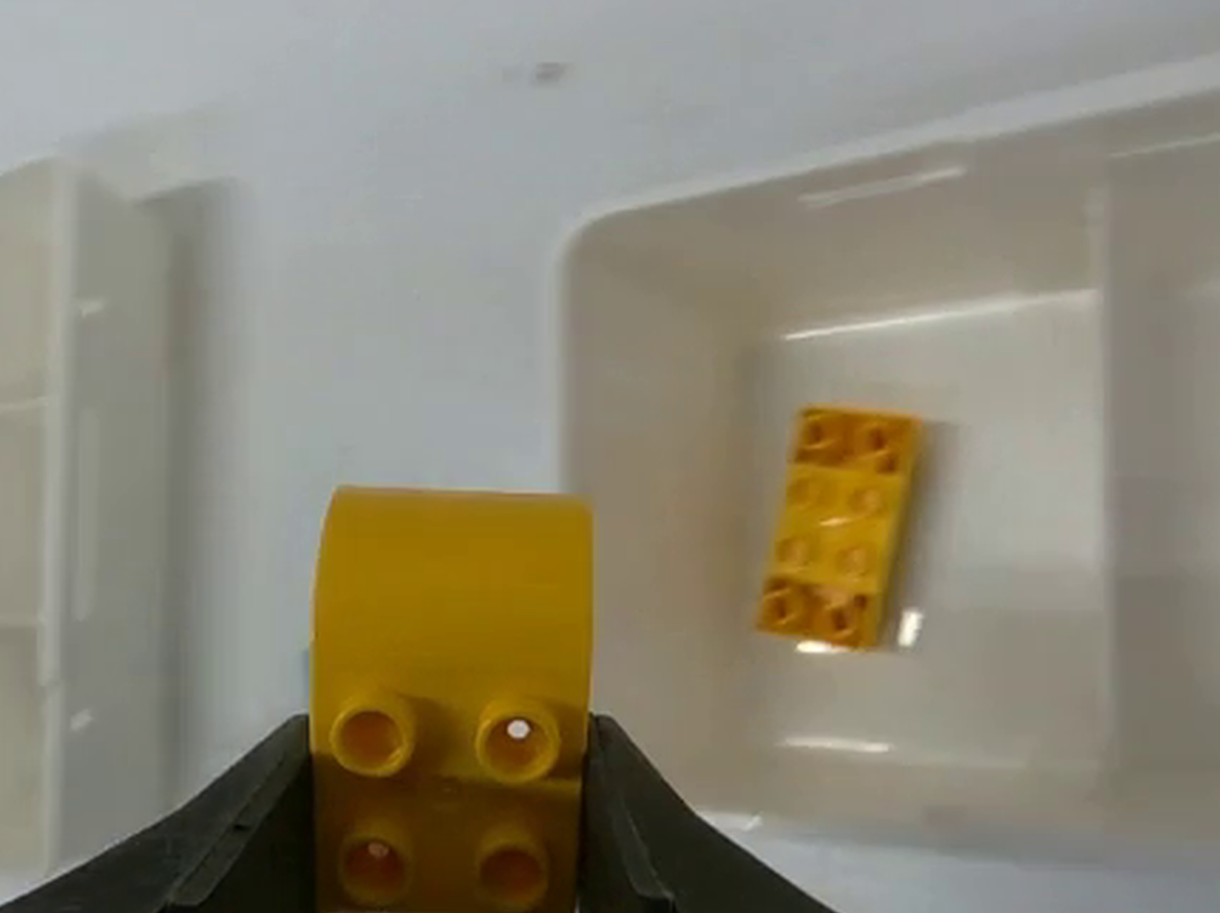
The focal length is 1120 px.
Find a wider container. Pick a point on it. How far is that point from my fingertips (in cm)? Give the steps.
Where the fingertips would meet: pixel (449, 742), depth ≈ 14.9 cm
Wider container: pixel (1113, 301), depth ≈ 27.5 cm
Forward = object depth - fingertip depth = 27.5 - 14.9 = 12.6 cm
Right of the fingertips ≈ 16.0 cm
Down from the fingertips ≈ -9.3 cm
Straight-line distance = √(forward² + right² + down²) = √(12.6² + 16.0² + (-9.3)²) = 22.4 cm
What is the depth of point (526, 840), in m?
0.12
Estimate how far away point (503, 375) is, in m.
0.38
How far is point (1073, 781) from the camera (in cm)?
28.0
